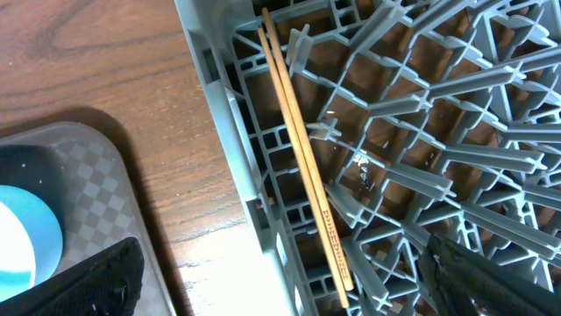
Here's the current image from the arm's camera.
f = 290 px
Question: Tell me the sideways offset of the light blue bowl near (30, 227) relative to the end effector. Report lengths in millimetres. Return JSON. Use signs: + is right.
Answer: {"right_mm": -191}

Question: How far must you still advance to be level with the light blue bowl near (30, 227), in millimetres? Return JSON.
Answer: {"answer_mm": 101}

